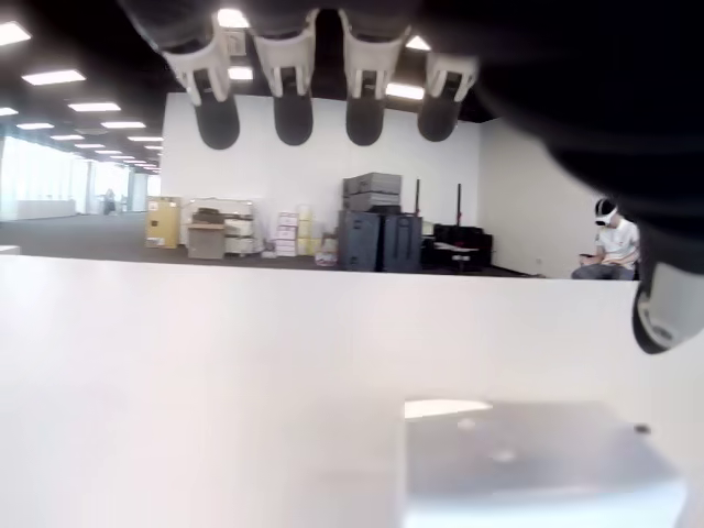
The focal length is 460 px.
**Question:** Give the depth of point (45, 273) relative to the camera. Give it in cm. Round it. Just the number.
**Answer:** 41

